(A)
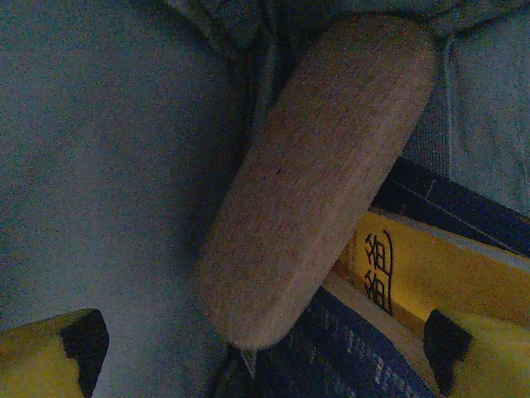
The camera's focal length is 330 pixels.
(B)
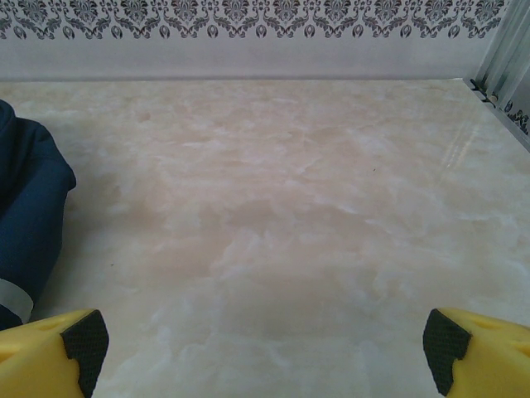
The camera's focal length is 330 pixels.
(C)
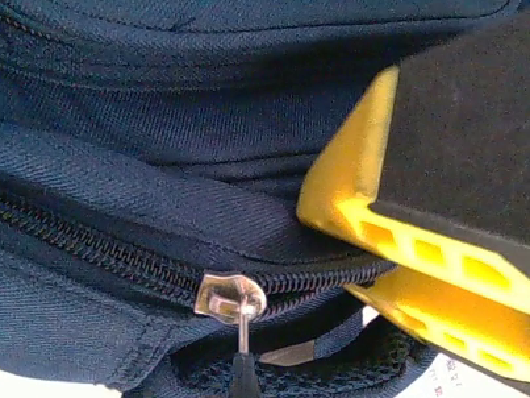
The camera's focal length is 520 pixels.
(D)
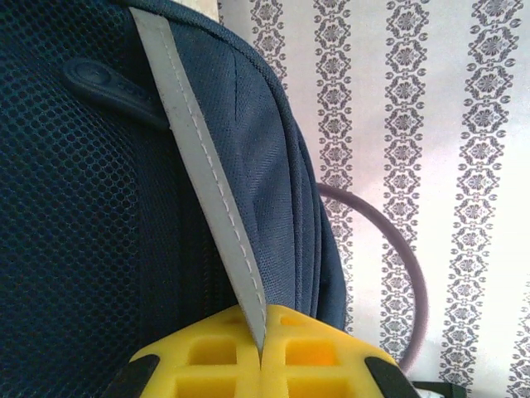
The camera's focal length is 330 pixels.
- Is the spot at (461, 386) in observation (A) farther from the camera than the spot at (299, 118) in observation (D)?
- no
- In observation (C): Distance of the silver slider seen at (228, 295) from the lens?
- 11.2 centimeters
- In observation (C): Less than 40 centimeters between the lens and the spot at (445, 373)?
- yes
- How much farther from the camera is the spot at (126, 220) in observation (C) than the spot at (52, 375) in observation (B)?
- 4.1 centimeters
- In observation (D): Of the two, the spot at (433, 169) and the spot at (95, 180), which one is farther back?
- the spot at (433, 169)
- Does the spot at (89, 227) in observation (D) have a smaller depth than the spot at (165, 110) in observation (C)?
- yes
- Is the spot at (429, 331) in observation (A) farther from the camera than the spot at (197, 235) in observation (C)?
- no
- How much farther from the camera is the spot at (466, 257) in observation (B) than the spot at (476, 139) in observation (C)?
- 12.1 centimeters
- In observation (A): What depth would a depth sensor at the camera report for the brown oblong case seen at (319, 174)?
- 10.2 centimeters
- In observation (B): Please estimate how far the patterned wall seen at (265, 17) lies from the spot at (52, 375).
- 41.3 centimeters
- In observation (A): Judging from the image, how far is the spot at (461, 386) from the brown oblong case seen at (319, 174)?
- 6.6 centimeters
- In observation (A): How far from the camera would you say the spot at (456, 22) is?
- 10.9 centimeters
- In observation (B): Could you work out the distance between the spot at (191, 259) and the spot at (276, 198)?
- 8.1 centimeters
